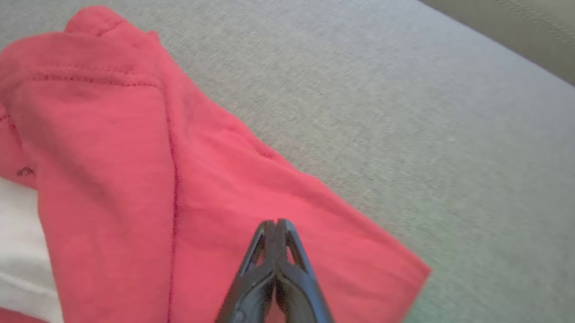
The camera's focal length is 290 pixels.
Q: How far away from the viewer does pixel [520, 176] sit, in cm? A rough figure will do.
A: That's 18 centimeters.
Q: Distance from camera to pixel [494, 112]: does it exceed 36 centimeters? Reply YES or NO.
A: NO
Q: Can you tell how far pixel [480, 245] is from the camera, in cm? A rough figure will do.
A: Roughly 15 centimeters.
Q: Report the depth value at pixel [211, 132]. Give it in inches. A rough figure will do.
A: 7 inches, roughly.
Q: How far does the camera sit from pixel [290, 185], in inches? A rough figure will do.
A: Roughly 6 inches from the viewpoint.
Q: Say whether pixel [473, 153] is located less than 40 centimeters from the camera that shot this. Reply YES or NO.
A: YES
